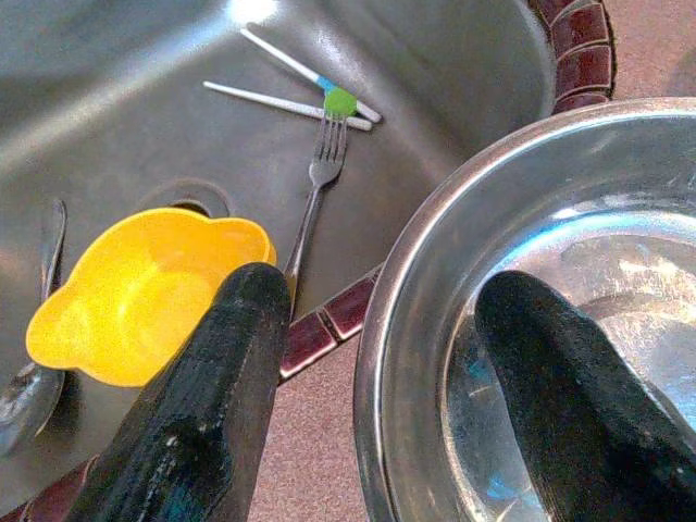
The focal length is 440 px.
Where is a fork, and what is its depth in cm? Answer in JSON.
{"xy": [317, 185], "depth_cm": 32.9}
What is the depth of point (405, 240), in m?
0.11
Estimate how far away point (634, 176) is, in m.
0.12
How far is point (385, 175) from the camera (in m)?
0.32
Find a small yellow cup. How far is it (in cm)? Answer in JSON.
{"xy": [143, 295], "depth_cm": 27.0}
